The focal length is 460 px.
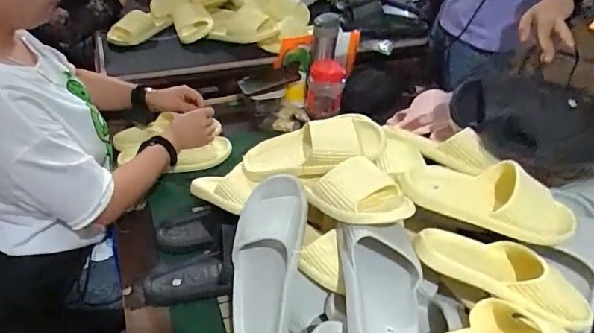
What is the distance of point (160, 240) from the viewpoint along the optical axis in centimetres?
81.4

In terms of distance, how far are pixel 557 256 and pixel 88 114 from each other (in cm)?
78.6

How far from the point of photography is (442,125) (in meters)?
0.935

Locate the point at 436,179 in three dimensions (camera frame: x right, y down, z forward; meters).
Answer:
(0.208, 0.022, 0.735)

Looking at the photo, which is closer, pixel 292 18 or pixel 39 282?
pixel 39 282

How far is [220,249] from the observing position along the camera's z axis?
0.764m

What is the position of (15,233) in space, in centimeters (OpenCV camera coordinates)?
(-55.5, 13.2, 84.3)

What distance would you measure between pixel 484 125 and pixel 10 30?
78.7 cm

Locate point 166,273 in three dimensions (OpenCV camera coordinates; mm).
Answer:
(-223, 182, 760)

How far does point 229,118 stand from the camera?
1161mm

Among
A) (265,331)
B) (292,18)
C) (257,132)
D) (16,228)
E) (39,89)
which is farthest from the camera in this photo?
(292,18)

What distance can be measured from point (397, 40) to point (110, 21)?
2.558 ft

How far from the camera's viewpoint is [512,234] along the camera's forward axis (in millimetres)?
696

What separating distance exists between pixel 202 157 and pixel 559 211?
66.5 cm

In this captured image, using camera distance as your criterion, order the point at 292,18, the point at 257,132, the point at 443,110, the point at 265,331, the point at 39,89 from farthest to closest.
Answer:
the point at 292,18, the point at 257,132, the point at 443,110, the point at 39,89, the point at 265,331

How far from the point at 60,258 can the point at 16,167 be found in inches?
10.70

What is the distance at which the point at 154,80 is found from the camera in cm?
114.8

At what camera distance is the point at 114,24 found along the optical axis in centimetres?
119.5

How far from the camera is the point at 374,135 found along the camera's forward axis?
0.745m

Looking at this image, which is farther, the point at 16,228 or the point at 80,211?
the point at 16,228

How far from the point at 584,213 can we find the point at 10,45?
0.952 metres

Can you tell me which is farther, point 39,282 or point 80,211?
point 39,282

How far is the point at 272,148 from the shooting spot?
0.817 meters
